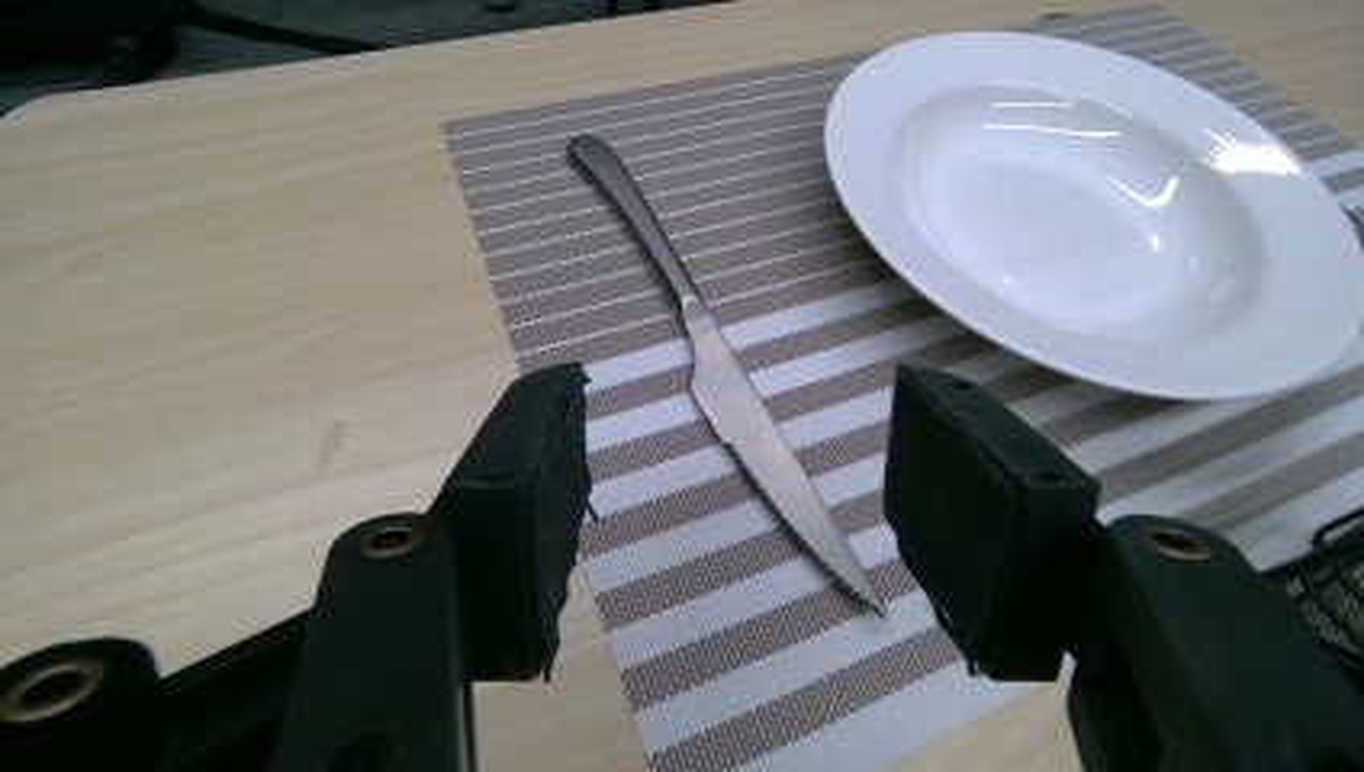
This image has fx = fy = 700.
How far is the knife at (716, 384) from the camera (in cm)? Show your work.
Physical size ≈ 2.0 cm
Endpoints: (695, 397), (743, 369)
Apparent size = √((743 - 695)² + (397 - 369)²) = 56 px
Distance from the camera = focal length × physical size / apparent size = 700 × 2.0 / 56 = 25.0 cm
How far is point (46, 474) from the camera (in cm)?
21.0
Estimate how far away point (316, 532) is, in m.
0.207
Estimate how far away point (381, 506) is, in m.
0.213
